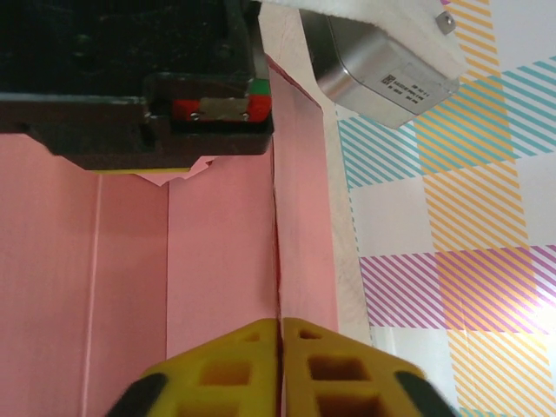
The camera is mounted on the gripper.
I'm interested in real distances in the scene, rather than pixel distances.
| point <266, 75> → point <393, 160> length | 356 mm |
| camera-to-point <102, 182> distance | 160 mm |
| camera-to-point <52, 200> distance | 141 mm |
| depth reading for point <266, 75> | 68 mm |
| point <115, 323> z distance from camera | 156 mm |
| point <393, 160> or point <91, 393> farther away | point <393, 160> |
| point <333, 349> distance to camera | 72 mm |
